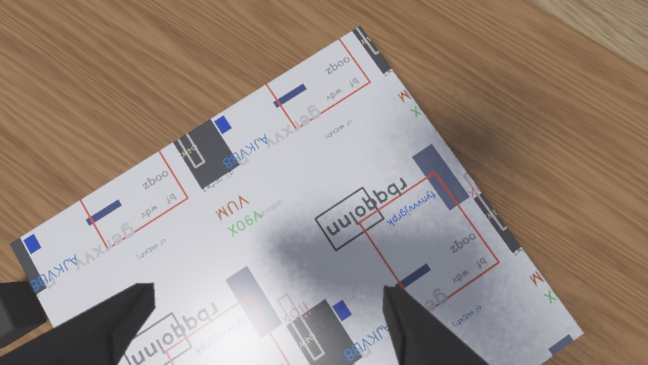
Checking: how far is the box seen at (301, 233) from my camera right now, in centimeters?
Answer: Somewhere near 25.6 cm.
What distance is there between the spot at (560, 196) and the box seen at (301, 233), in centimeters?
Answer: About 18.1 cm, straight-line.
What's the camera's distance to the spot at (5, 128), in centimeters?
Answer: 31.4 cm, roughly.
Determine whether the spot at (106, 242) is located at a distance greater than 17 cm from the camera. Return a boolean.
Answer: true
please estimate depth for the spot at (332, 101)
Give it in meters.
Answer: The depth is 0.269 m.
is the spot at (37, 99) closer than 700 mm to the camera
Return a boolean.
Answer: true
